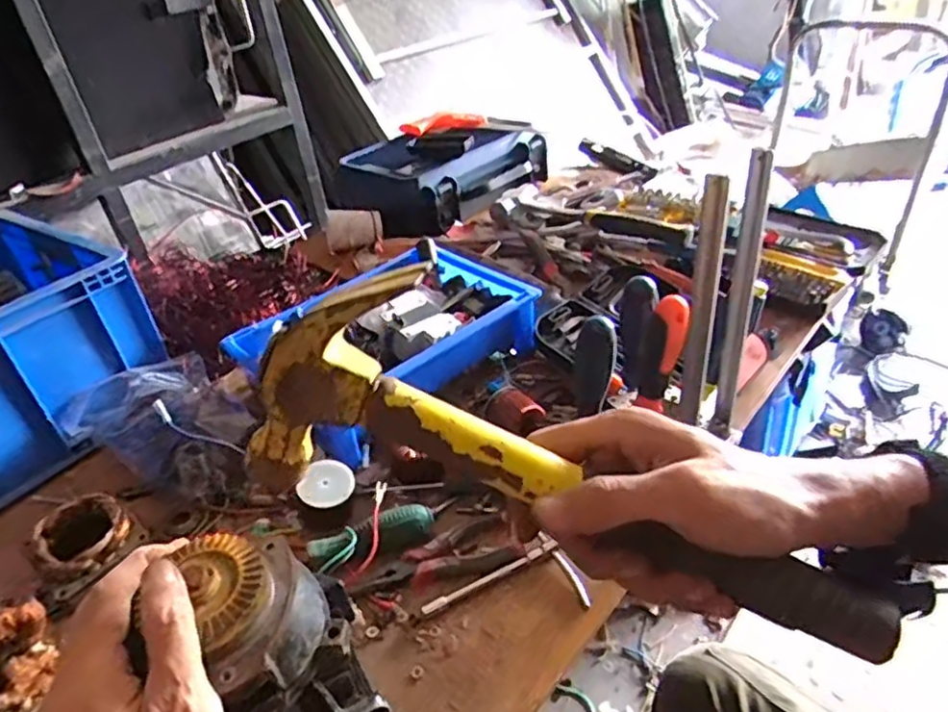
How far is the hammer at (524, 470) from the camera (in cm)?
28.5
